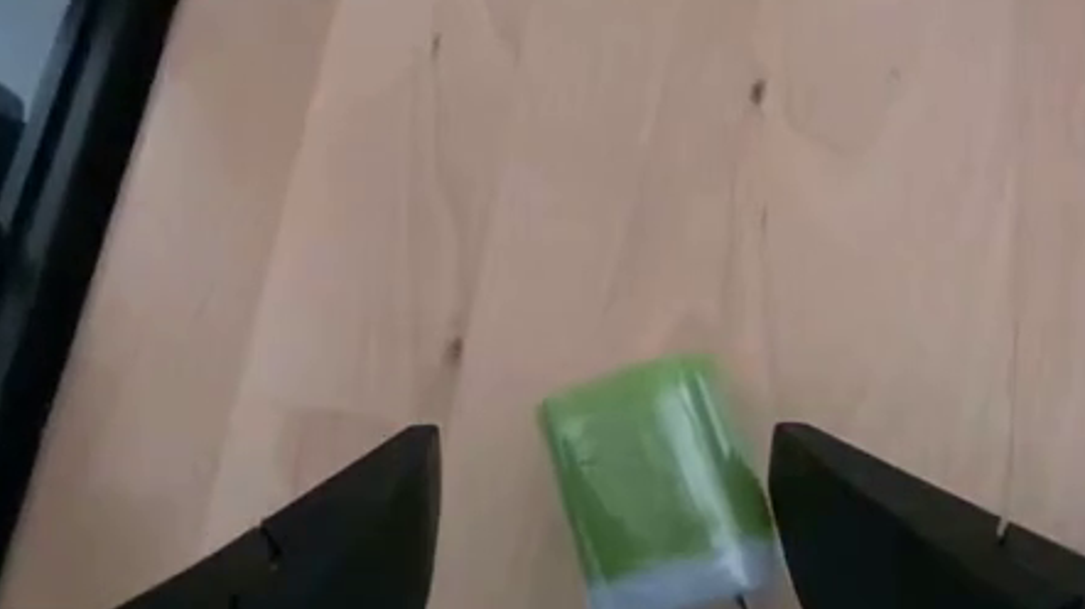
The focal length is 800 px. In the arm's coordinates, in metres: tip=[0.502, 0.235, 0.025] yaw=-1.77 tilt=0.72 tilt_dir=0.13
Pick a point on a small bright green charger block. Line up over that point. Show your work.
Small bright green charger block: pixel (659, 484)
Where the gripper would land: (617, 461)
Gap right in the picture ≈ 0.006 m
Gap up in the picture ≈ -0.004 m
Picture right, in the arm's axes = (cos(yaw), sin(yaw)) = (cos(-1.77), sin(-1.77)) = (-0.198, -0.980)
Picture up, in the arm's axes = (-sin(yaw), cos(yaw)) = (0.980, -0.198)
Move = gap right * picture right + gap up * picture up = 0.006 * (-0.198, -0.980) + (-0.004) * (0.980, -0.198) = (-0.005, -0.005) m
New position = tip + move = (0.502, 0.235) + (-0.005, -0.005) = (0.497, 0.230) m
Length of the move = sqrt((-0.005)^2 + (-0.005)^2) = 0.007 m
Lined up already (within 0.02 m)? 0.007 < 0.02, so yes
